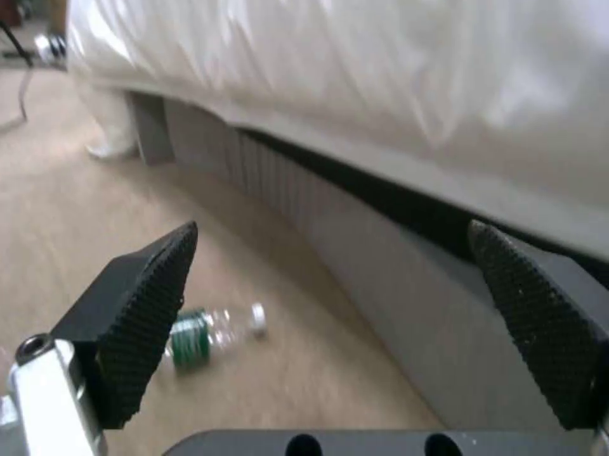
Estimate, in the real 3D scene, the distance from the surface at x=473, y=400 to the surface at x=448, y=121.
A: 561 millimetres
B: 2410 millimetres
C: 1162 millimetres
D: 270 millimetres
D
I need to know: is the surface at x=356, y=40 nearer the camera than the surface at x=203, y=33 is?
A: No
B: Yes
B
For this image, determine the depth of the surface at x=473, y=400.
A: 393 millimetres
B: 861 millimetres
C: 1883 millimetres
A
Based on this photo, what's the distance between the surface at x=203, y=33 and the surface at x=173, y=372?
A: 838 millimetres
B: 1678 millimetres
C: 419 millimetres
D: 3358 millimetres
C
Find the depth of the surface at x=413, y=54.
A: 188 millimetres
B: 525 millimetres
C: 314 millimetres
C
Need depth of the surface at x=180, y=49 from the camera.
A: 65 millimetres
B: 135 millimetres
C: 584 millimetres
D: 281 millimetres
C
